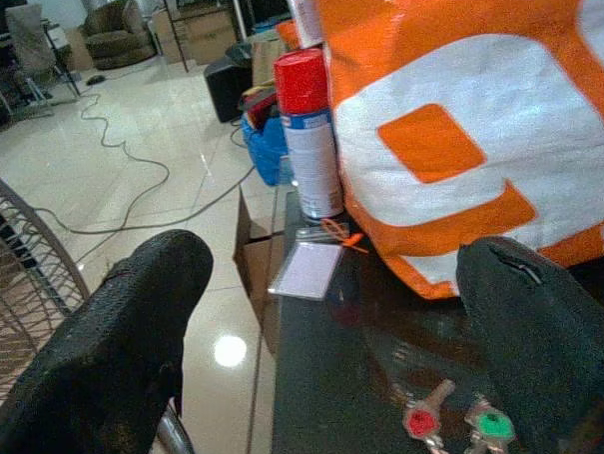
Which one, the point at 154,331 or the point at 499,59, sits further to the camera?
the point at 499,59

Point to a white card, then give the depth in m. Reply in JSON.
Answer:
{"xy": [305, 270], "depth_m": 0.437}

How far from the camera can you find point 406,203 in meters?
0.320

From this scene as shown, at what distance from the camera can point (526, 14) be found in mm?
236

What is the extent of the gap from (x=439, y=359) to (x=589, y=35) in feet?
0.798

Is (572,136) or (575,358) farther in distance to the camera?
(572,136)

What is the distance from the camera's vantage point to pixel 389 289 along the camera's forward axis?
15.50 inches

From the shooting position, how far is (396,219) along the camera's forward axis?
1.096ft

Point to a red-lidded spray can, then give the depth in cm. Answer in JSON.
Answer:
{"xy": [310, 135], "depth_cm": 42.1}

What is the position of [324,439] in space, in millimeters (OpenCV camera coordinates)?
(17, 157, 298)

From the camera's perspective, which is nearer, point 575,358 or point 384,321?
point 575,358

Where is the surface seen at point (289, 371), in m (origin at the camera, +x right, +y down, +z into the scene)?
(-0.012, 0.125, 0.351)

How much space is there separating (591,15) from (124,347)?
29.4cm

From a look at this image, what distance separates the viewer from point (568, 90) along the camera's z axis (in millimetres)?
257

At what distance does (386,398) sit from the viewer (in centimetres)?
31.1

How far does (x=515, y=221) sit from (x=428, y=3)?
169 millimetres

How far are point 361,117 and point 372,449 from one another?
0.239m

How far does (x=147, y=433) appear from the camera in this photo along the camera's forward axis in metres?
0.070

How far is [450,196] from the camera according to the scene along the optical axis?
0.304 meters
